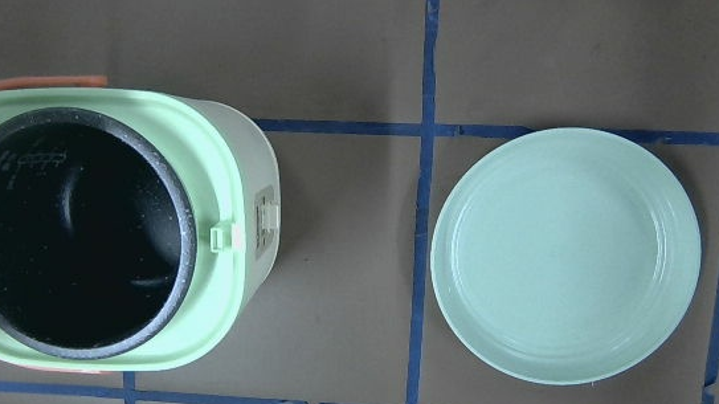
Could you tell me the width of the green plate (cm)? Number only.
20.2
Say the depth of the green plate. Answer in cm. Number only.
47.9
